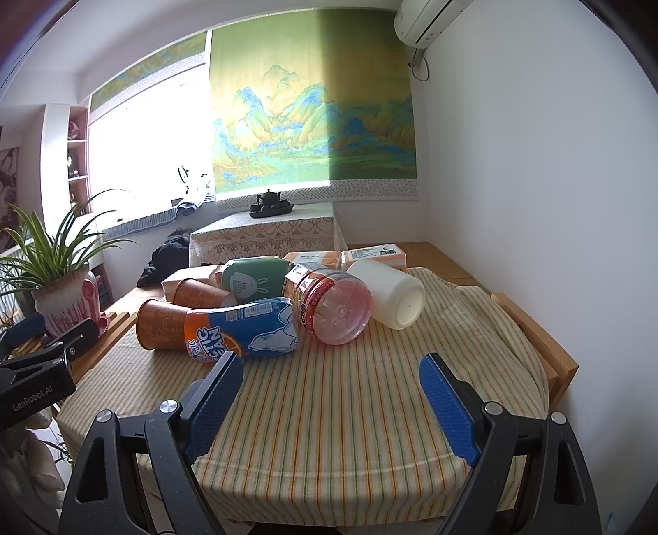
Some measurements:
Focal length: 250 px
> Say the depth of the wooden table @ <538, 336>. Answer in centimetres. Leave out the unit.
28.7
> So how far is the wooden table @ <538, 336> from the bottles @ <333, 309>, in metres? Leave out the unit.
0.324
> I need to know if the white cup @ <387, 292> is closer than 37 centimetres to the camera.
Yes.
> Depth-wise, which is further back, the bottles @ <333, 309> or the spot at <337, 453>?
bottles @ <333, 309>
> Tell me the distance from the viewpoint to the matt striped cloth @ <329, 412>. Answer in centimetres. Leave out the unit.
20.9
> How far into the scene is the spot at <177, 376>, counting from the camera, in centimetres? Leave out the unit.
24.8
